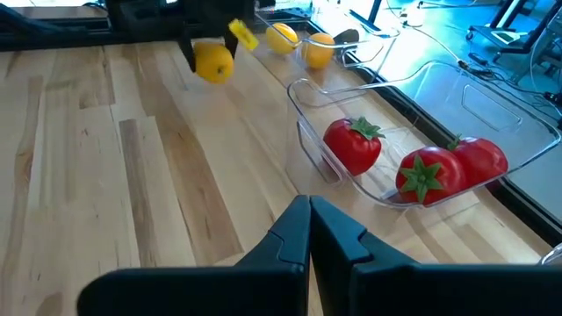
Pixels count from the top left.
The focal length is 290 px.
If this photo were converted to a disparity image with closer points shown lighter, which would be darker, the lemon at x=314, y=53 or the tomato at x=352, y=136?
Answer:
The lemon.
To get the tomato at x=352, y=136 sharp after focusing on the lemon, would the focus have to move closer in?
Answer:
Yes.
